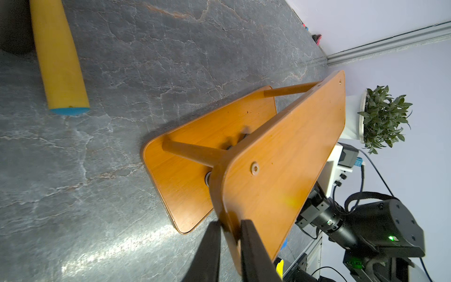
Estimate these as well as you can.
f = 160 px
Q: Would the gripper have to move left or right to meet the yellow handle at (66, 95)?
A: Left.
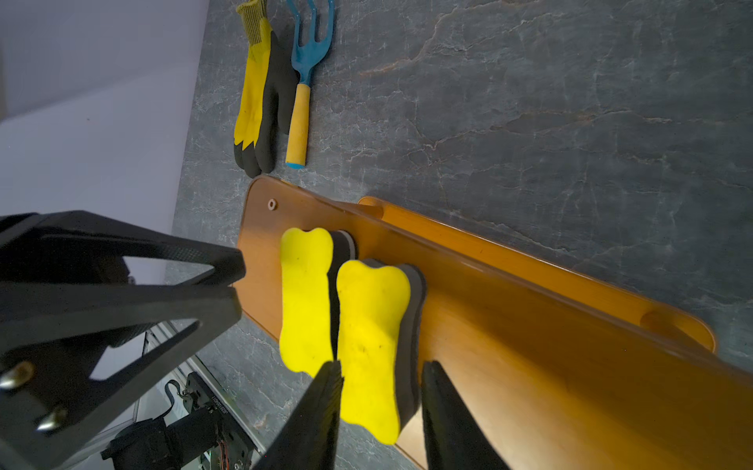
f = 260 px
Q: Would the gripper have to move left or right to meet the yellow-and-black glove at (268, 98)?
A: Left.
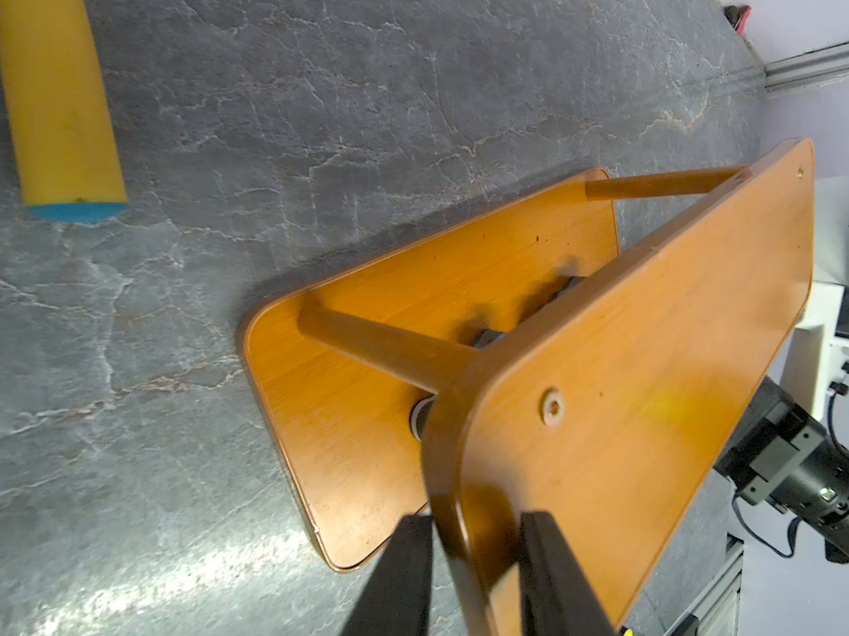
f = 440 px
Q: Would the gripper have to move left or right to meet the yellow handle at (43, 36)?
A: Left.
